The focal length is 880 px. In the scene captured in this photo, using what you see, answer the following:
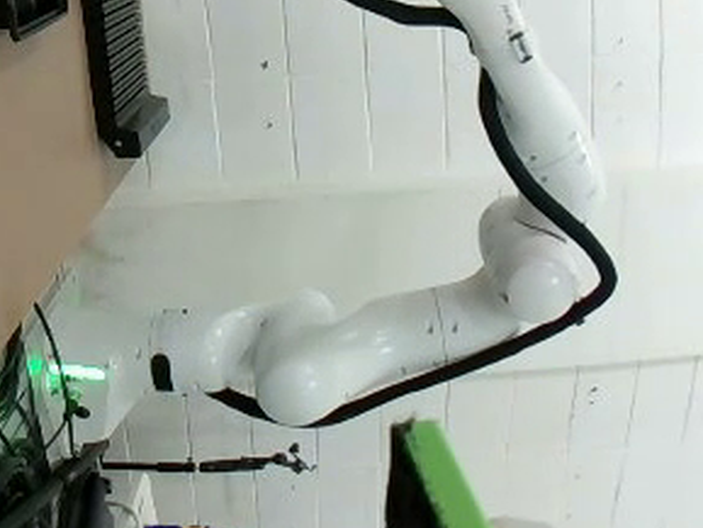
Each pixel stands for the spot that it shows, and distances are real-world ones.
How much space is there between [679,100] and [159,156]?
1.346 metres

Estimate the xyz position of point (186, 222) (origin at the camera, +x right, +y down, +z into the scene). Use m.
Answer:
(-0.413, -0.102, 2.177)

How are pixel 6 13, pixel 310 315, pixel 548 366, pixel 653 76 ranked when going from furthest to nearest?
pixel 548 366 > pixel 653 76 > pixel 310 315 > pixel 6 13

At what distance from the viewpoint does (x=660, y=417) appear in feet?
7.999

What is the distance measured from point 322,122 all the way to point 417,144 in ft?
0.795

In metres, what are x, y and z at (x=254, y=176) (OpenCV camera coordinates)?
(-0.244, -0.220, 2.205)

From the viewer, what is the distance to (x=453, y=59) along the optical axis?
209.4 centimetres

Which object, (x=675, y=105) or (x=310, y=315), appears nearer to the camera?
(x=310, y=315)

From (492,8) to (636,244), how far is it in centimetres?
141.8

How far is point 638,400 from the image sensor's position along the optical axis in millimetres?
2415

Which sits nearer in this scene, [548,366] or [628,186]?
[628,186]

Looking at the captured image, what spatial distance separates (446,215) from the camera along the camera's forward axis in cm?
215.9

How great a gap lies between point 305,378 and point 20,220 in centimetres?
48.5

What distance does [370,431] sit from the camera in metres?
2.507

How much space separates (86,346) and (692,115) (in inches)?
66.11

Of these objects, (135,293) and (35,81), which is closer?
(35,81)

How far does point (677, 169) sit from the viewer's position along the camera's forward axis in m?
2.142

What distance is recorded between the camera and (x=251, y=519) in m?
2.643

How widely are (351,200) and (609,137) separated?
682mm

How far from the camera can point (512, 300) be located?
3.411ft

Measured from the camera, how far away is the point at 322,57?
209.6 cm

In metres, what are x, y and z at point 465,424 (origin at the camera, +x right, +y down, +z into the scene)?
(0.331, 0.452, 2.457)

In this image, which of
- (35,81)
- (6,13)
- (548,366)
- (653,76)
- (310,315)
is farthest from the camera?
(548,366)
